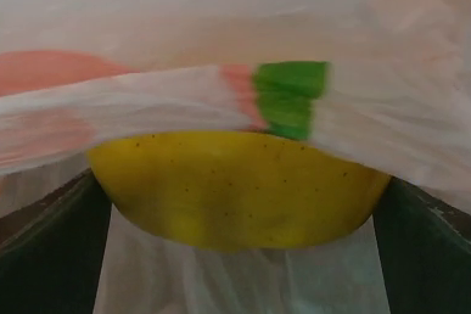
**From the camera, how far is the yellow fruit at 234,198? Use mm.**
111 mm.

